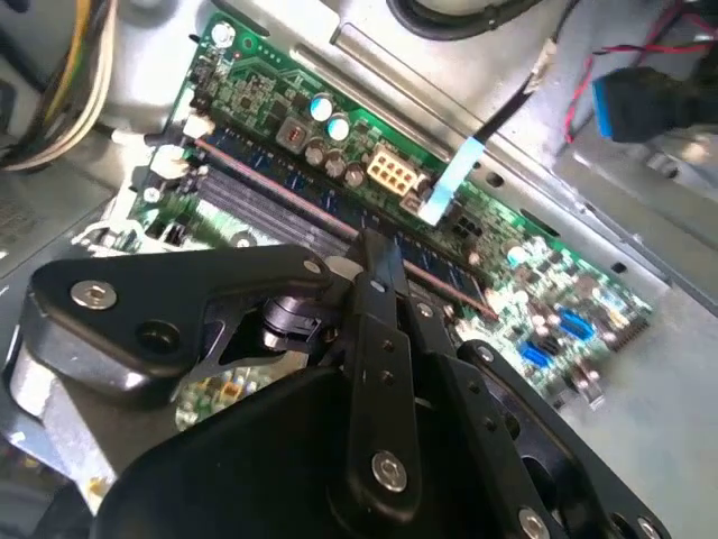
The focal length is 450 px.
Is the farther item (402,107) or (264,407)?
(402,107)

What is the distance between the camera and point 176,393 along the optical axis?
0.231 feet

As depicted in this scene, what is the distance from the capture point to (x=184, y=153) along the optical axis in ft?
0.568

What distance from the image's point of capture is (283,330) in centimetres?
10.8

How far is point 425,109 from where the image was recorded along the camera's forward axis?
0.617ft

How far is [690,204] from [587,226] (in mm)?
90

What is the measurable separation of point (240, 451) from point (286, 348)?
0.149 ft

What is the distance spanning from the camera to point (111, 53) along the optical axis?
171 mm

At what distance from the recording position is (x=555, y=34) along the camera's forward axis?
0.157 metres

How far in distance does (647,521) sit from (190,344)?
0.288 ft

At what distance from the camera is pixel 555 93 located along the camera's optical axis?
0.619ft

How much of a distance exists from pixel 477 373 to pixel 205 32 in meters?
0.153

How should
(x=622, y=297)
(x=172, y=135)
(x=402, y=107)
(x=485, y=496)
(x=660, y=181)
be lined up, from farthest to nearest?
(x=622, y=297), (x=402, y=107), (x=172, y=135), (x=660, y=181), (x=485, y=496)

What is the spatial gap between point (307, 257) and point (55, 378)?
0.205 feet

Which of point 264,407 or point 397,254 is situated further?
point 397,254

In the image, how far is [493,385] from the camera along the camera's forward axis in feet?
0.350

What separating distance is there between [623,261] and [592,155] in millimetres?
75

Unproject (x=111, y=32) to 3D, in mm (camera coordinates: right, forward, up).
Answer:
(-94, 167, 90)

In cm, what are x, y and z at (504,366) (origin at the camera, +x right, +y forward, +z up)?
(3.7, 11.3, -2.5)

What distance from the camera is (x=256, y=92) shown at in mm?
172

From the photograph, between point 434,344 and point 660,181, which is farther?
point 660,181

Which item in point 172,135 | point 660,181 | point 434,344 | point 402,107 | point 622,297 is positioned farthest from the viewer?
point 622,297

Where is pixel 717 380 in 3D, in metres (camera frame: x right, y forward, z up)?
(0.157, 0.192, -0.049)
